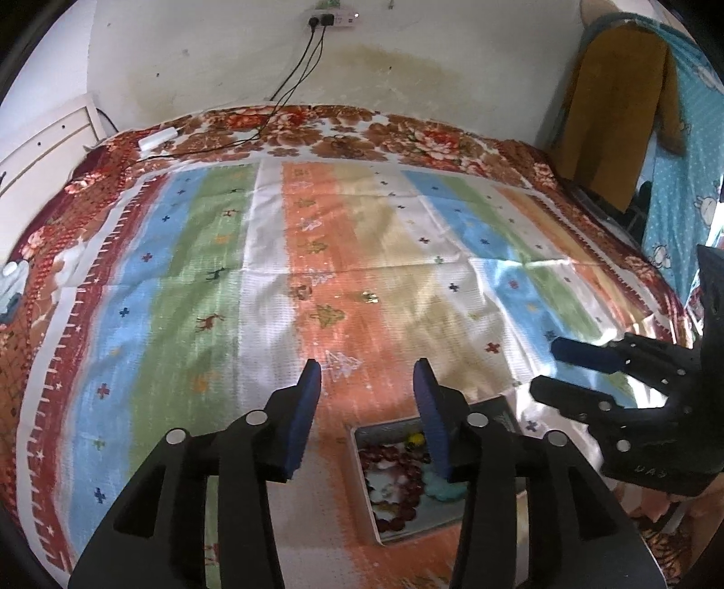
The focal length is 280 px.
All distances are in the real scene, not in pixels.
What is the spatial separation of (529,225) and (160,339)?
32.43 inches

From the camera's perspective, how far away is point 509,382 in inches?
11.19

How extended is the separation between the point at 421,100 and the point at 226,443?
1.198 metres

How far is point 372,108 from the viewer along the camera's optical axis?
0.882m

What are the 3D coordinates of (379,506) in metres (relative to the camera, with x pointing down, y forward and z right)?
(0.171, 0.184, 0.010)

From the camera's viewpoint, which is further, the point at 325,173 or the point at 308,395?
the point at 325,173

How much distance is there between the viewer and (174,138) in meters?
0.624

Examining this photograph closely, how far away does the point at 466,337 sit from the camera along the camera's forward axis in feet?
1.106

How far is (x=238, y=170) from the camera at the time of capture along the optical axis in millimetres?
551

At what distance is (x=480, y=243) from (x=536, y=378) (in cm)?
42.3

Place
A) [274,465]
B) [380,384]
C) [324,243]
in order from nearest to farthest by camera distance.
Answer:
[274,465]
[380,384]
[324,243]

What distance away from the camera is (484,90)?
0.868 meters

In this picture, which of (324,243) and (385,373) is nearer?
(385,373)

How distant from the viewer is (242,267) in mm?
349

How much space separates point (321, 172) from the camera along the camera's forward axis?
595mm

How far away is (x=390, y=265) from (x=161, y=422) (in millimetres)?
354

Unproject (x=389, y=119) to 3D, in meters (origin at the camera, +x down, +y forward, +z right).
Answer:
(-0.656, 0.865, 0.083)

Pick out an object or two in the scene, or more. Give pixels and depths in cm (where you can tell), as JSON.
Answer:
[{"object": "striped cloth", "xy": [316, 271], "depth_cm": 37.4}, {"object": "floral blanket", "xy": [316, 132], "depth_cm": 76.8}, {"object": "red bead bracelet", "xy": [398, 458]}, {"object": "small metal tin", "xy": [364, 494], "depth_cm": 14.2}]
